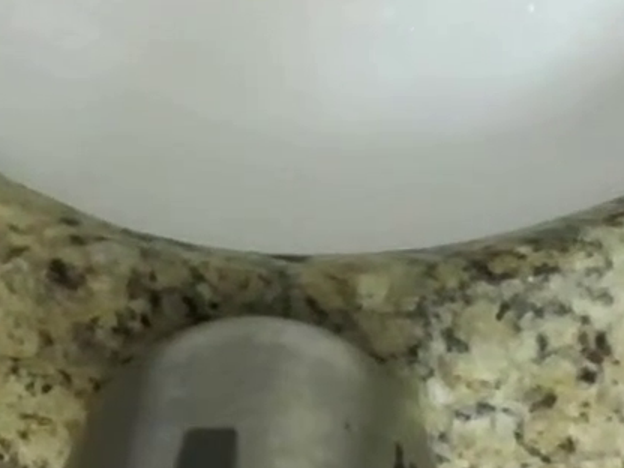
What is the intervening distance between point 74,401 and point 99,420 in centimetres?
6.2

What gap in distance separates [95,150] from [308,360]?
0.08 m

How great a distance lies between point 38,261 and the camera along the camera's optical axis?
28.3cm

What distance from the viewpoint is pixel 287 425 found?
0.21 m

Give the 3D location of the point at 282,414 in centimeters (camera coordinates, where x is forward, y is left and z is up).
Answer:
(21.5, 0.6, -3.6)

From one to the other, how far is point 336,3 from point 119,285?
0.291 feet

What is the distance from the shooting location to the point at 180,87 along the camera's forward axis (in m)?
0.27

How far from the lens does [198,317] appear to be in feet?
0.93

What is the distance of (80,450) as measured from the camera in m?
0.23

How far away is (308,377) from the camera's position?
0.753ft

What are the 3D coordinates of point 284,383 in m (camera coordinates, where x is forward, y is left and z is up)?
(0.226, 0.006, -0.031)

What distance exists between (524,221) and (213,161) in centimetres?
7.9

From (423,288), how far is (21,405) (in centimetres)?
11.3

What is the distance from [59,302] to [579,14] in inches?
5.79

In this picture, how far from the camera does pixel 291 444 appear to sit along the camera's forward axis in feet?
0.67

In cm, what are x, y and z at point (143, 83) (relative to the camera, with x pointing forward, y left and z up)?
(27.3, 4.1, 3.6)

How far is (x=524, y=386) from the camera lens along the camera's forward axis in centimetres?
28.4

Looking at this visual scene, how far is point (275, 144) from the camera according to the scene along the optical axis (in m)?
0.28
